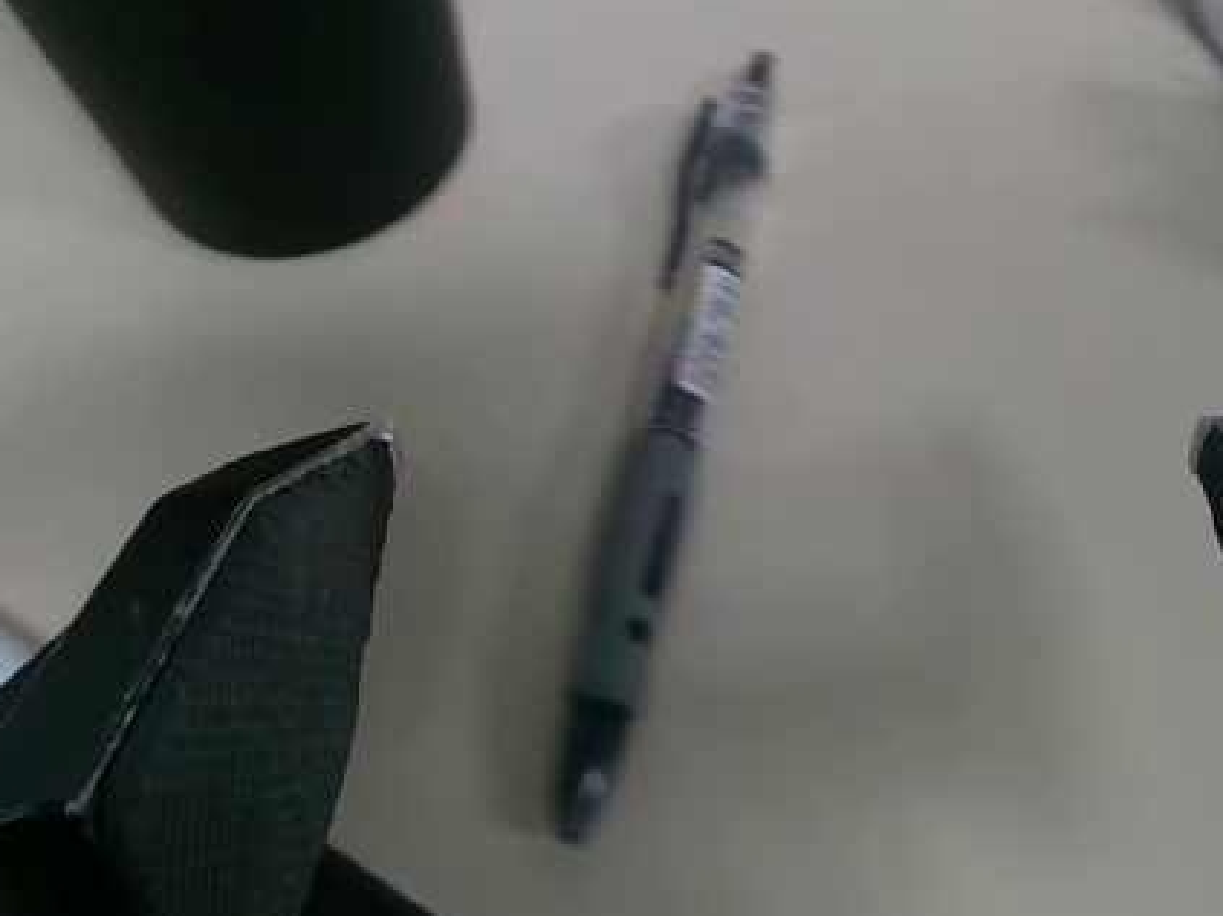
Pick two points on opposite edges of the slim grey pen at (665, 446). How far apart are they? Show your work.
True size ≈ 1.0 cm
Edges: (629, 438), (702, 454)
Apparent size = sqrt((702 - 629)^2 + (454 - 438)^2) = 75 px
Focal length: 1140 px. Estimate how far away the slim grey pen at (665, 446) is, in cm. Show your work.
Depth = focal length * true size / apparent size = 1140 * 1.0 / 75 = 15.2 cm
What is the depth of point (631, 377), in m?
0.170
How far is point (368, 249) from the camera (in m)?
0.189
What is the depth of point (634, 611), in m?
0.141
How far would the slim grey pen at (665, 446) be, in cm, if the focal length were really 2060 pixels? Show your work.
Depth = focal length * true size / apparent size = 2060 * 1.0 / 75 = 27.5 cm
